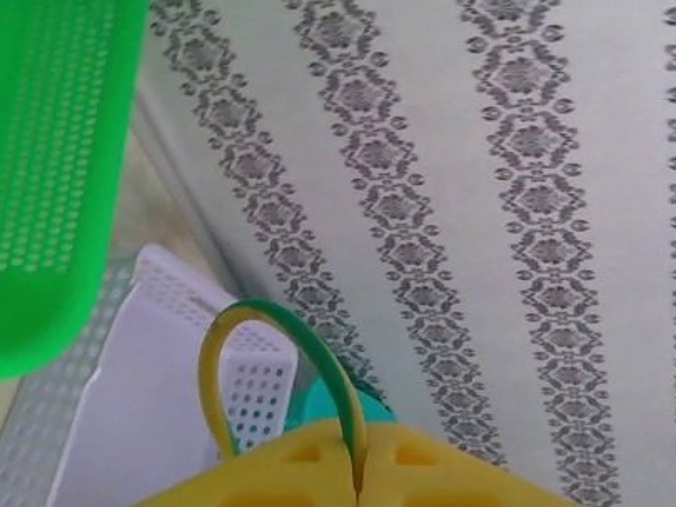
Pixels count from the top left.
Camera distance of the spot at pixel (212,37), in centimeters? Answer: ~54.9 cm
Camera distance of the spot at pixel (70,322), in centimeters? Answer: ~41.2 cm
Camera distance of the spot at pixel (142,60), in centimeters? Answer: ~59.0 cm
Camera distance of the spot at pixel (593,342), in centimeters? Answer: ~65.5 cm
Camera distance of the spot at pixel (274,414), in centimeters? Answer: ~66.5 cm
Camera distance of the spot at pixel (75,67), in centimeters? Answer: ~45.6 cm
